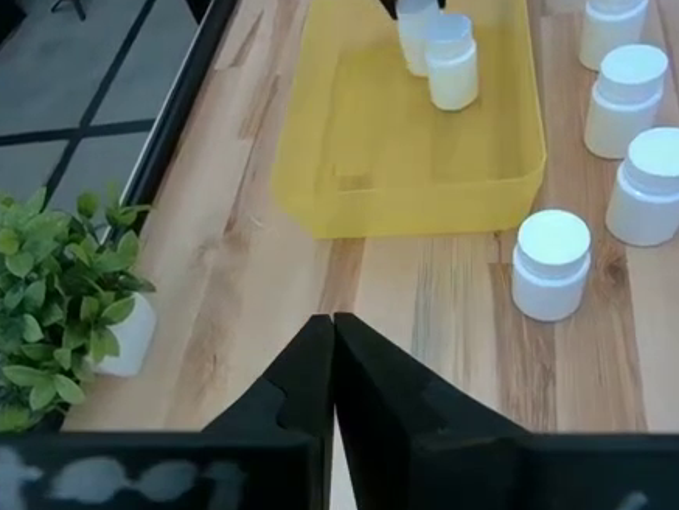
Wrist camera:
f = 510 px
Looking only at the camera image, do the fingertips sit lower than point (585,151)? Yes
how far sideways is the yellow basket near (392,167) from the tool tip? 7.4 cm right
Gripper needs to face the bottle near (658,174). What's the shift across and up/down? 18.8 cm right and 0.1 cm up
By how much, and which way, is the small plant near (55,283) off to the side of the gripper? 16.1 cm left
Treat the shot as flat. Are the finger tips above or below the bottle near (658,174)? Below
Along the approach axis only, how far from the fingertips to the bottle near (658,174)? About 17.2 cm
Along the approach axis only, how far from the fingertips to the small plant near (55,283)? About 19.5 cm
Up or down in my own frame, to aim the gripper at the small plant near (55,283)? Down
